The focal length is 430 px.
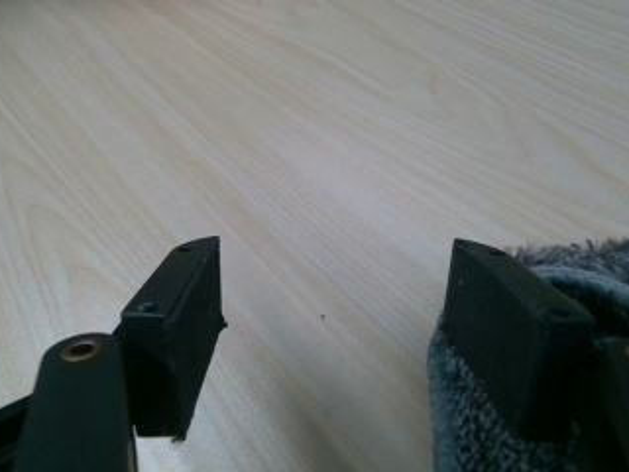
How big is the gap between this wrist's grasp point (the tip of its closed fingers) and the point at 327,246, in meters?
0.045

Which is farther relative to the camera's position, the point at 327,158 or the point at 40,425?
the point at 327,158

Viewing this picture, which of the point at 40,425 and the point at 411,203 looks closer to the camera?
the point at 40,425

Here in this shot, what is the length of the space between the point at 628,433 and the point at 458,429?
0.033 meters

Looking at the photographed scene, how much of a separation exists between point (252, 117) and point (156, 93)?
0.184 ft

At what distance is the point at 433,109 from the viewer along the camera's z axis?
195mm

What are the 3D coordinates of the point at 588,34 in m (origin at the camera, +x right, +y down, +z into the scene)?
(0.136, -0.100, 0.219)

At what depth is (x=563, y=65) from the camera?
0.207 metres

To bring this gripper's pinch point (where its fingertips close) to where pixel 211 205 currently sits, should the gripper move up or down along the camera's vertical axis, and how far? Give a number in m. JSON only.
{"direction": "up", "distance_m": 0.021}

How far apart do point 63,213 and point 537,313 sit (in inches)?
6.91

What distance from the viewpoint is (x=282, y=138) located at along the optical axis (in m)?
0.190

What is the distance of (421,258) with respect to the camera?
153 mm

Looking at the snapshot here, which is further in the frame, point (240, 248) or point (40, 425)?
point (240, 248)

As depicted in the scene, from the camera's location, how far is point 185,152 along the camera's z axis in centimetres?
18.8

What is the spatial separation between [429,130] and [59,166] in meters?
0.166

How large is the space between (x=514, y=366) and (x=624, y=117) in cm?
16.5

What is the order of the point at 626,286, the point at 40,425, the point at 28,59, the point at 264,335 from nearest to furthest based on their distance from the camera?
1. the point at 40,425
2. the point at 626,286
3. the point at 264,335
4. the point at 28,59

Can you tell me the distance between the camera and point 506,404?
76mm

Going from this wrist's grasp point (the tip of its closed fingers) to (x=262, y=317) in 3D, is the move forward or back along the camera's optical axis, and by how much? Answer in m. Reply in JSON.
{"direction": "forward", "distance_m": 0.031}

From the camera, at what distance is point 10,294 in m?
0.152

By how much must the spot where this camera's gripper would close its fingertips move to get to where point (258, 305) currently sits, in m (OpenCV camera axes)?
(-0.022, 0.015, 0.033)

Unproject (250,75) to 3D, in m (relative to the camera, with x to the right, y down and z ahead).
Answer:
(-0.033, -0.082, 0.216)

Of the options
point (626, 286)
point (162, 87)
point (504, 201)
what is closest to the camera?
point (626, 286)

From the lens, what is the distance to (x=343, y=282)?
0.490ft

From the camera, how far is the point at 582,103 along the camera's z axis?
7.57 inches

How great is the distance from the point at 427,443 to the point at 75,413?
99 mm

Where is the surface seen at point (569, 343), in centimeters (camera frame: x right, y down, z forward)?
(3.9, 1.6, 6.7)
